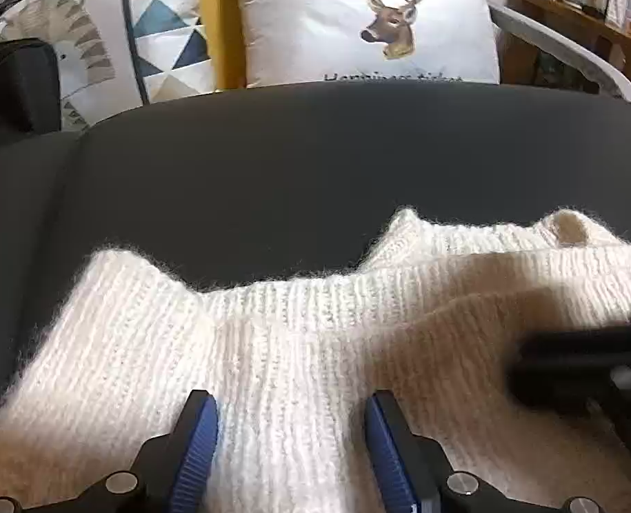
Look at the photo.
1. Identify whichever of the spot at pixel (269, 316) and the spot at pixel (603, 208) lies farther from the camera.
The spot at pixel (603, 208) is further.
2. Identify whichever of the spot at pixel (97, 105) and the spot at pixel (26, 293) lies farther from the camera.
Looks like the spot at pixel (97, 105).
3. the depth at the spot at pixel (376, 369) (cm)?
Close to 13.2 cm.
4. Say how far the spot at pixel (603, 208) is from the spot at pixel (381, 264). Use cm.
Just about 15.9 cm.
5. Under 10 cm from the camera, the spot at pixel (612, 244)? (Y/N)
N
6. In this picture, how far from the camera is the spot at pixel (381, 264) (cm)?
About 17.4 cm.
